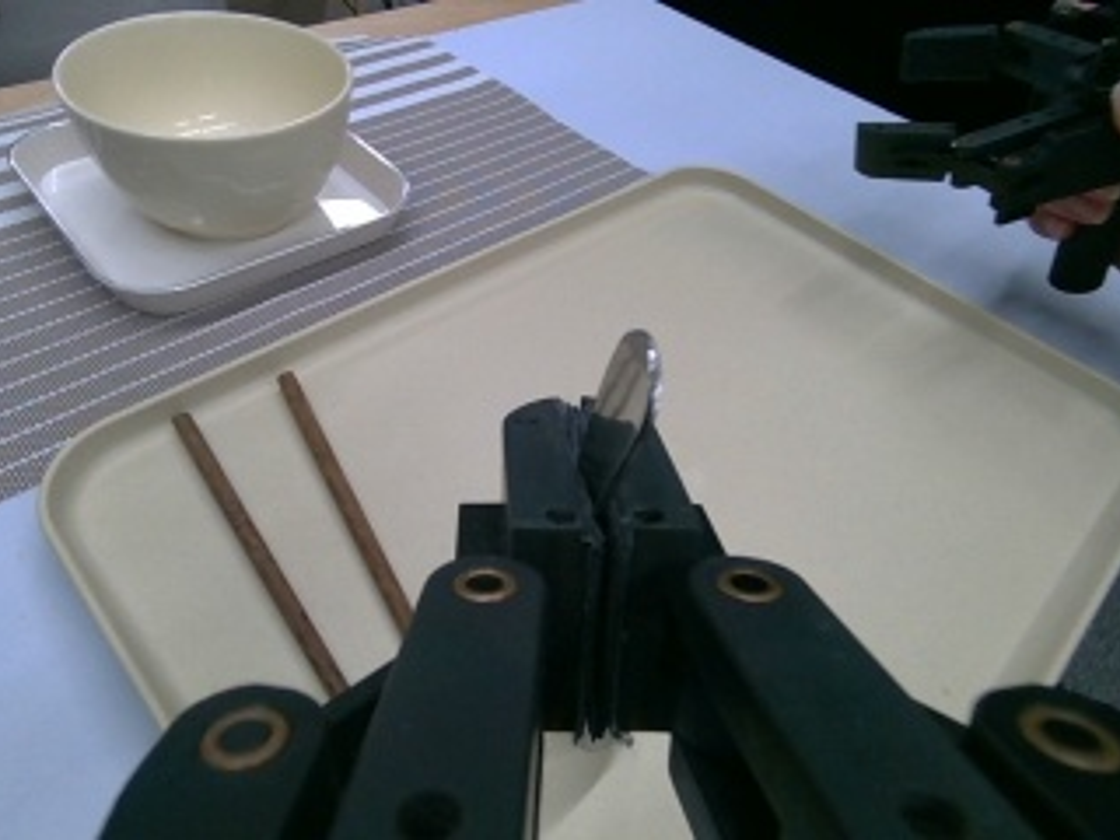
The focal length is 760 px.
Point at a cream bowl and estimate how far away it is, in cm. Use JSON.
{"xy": [201, 96], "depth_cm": 36.9}
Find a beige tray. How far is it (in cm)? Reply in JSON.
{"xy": [911, 460], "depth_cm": 30.5}
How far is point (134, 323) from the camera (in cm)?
31.1
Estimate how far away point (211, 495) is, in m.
0.257
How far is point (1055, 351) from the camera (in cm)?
34.3
